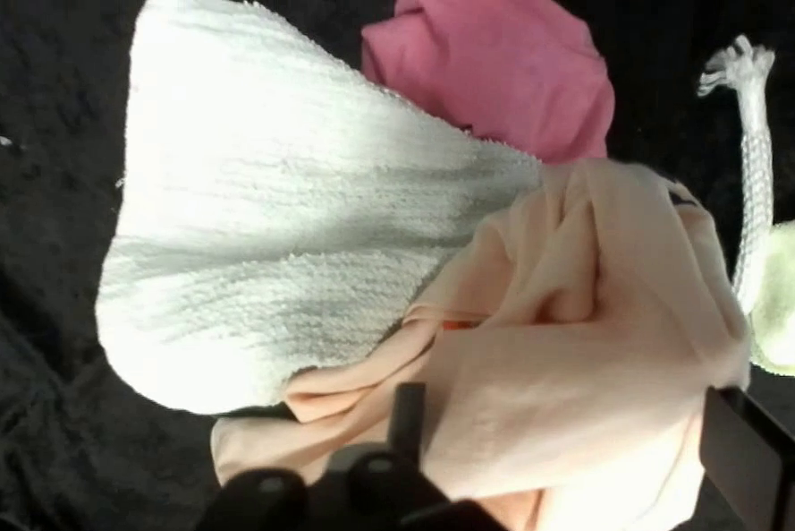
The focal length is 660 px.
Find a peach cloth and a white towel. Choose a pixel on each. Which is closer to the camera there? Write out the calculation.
Peach cloth: pixel (588, 283), depth ≈ 18.9 cm
White towel: pixel (306, 193), depth ≈ 25.0 cm
Depths: 18.9 < 25.0
Closer to the camera: peach cloth
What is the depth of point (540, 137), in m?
0.27
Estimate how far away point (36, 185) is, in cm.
29.8
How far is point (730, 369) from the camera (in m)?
0.17
